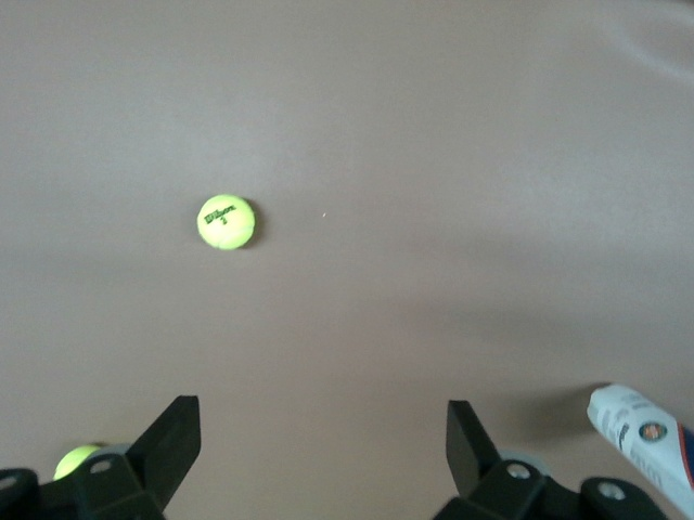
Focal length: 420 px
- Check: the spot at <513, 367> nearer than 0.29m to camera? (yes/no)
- no
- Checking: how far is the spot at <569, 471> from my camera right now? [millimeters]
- 610mm
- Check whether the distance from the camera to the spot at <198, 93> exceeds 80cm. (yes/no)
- no
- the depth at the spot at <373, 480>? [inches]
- 24.4in
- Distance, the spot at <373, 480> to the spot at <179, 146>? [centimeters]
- 54.7cm
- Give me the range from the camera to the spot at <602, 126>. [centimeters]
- 53.5cm
